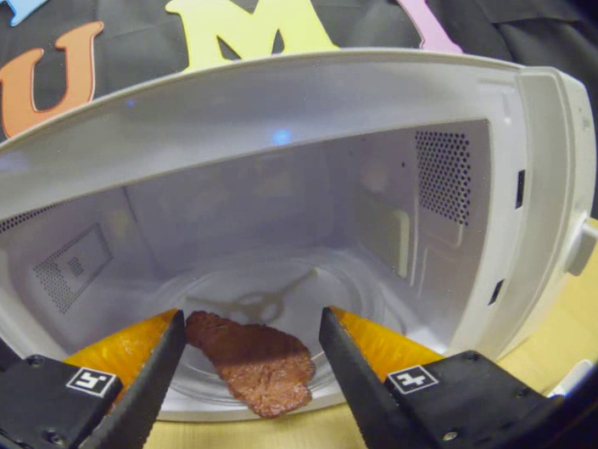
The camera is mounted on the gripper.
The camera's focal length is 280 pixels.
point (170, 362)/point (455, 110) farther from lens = point (170, 362)
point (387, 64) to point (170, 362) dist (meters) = 0.171
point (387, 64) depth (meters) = 0.073
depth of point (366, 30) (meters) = 0.483
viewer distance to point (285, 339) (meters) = 0.207
